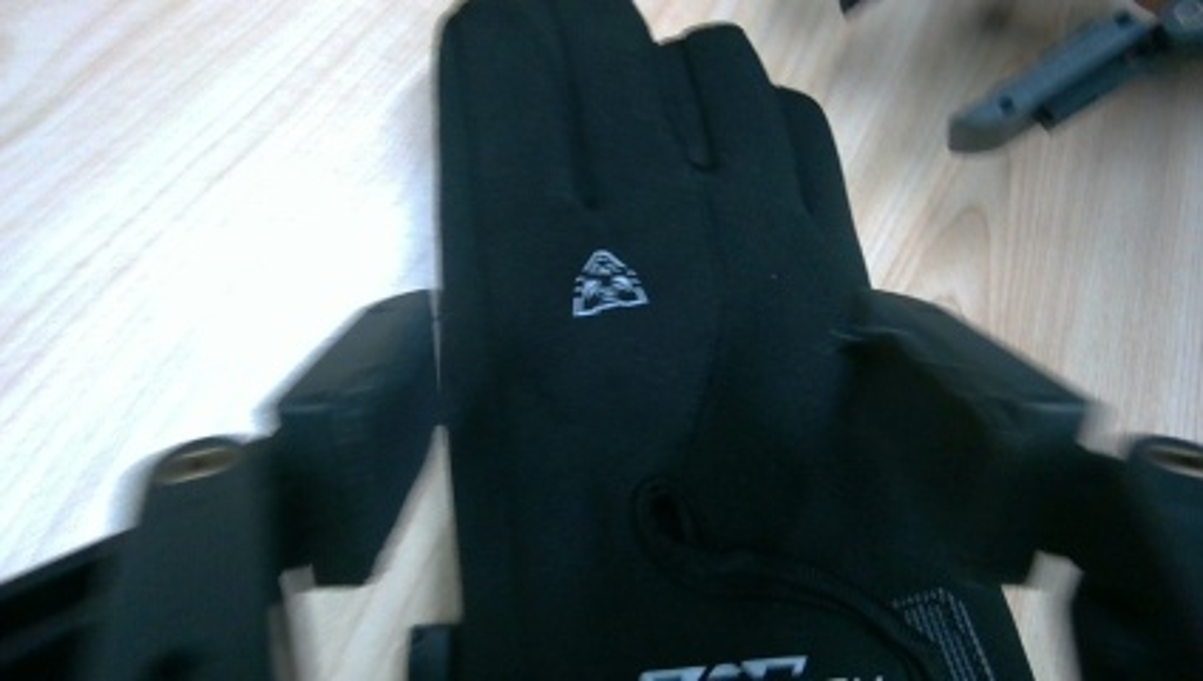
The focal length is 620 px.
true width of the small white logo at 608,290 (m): 0.013
